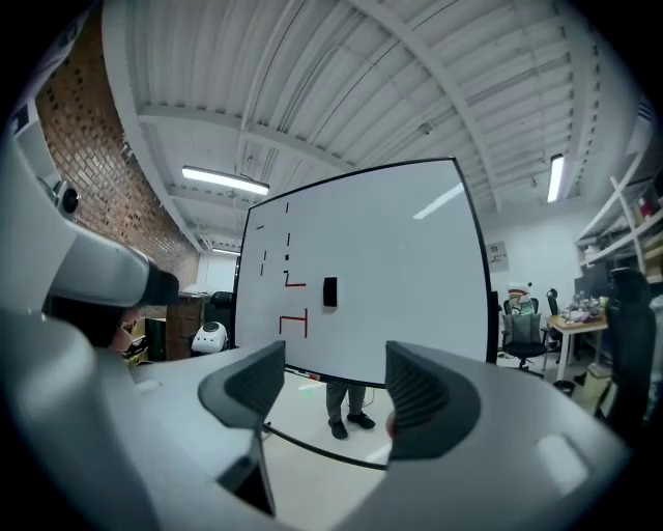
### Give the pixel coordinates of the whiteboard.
(363, 270)

